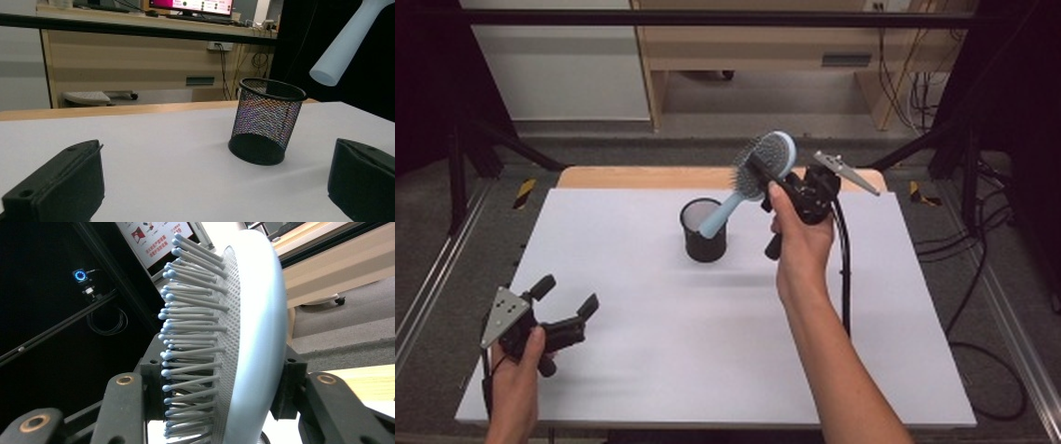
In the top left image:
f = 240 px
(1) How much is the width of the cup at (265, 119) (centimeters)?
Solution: 7.6 centimetres
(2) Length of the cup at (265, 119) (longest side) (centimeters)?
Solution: 12.6 centimetres
